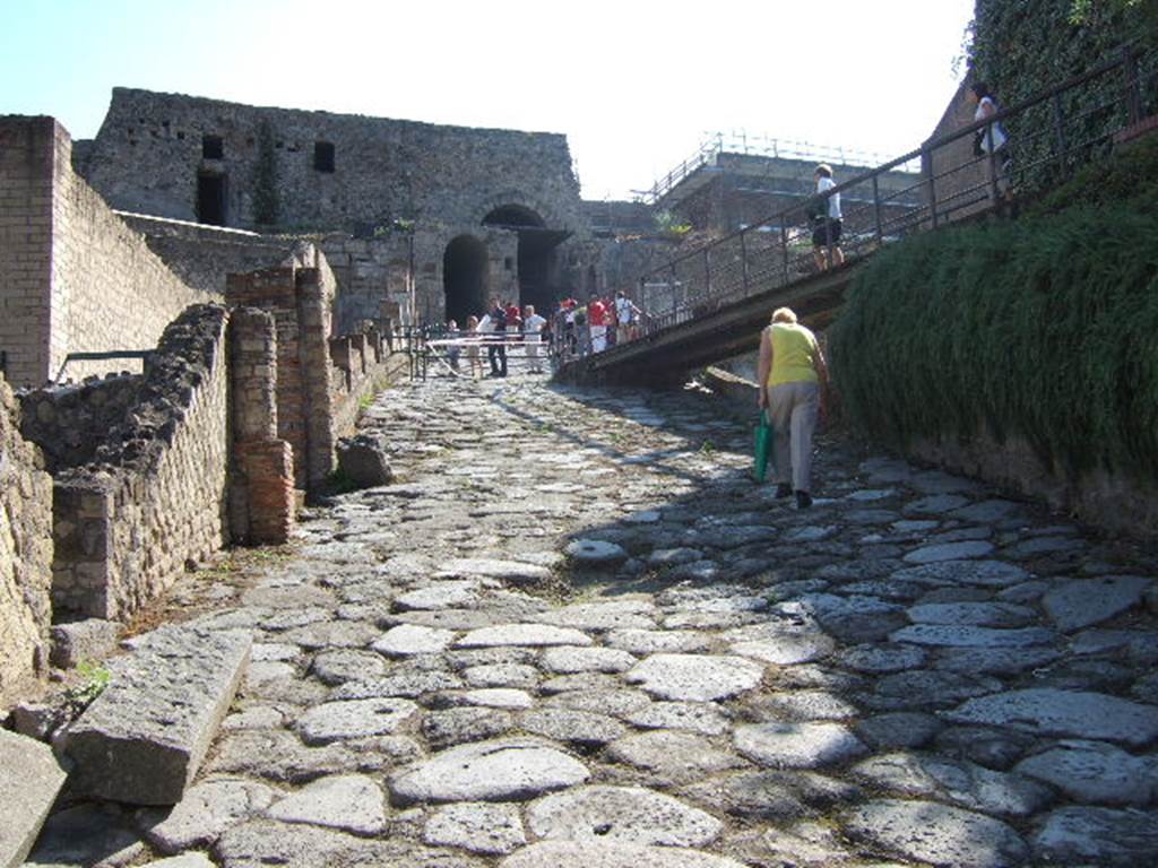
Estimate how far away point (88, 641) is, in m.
4.156
